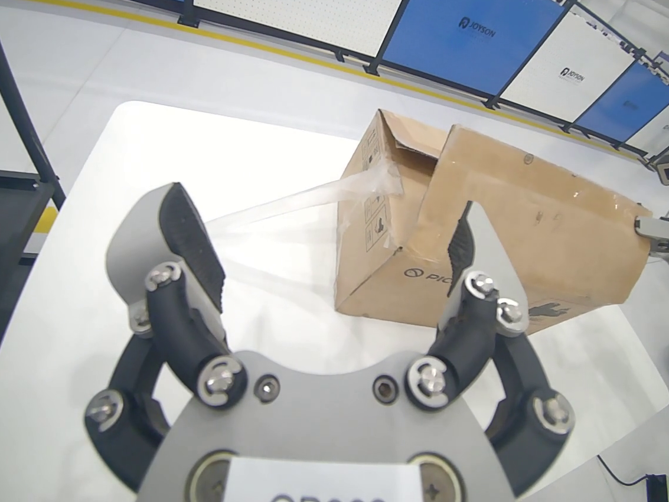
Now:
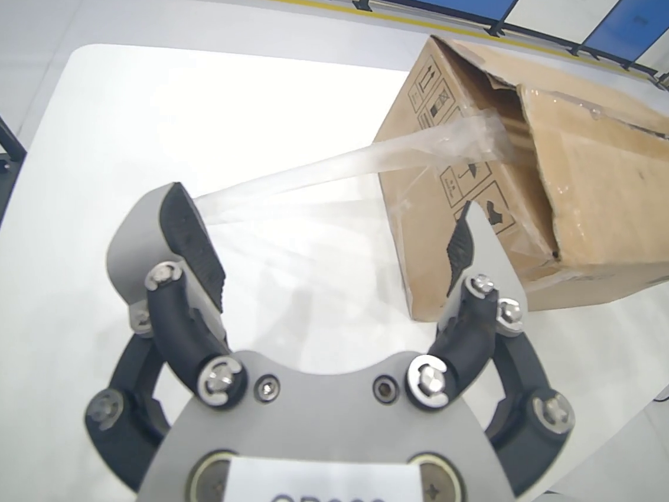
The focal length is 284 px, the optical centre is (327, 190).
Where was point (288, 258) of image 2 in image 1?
[268, 302]
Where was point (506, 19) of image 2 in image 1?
[502, 95]
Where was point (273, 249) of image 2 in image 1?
[257, 293]
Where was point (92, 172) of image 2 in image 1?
[122, 211]
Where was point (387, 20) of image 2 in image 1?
[392, 85]
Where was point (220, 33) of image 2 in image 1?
[239, 80]
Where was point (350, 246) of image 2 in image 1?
[321, 298]
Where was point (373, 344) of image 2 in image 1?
hidden
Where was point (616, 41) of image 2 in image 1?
[607, 122]
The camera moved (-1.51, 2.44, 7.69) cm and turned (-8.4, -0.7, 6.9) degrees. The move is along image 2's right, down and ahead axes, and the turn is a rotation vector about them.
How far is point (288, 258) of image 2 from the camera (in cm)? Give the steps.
Match in image 1: (268, 302)
Lens distortion: small
With the camera's turn undone = (268, 302) rotated by (8.4, 0.7, -6.9) degrees = (285, 262)
Disparity in y = 262 − 258 = 4 px, too small to triangulate
Depth by eye ≈ 27.9 cm
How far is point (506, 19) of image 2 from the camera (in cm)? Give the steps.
Match in image 1: (502, 95)
Lens distortion: too large to triangulate
Depth by eye ≈ 257.6 cm
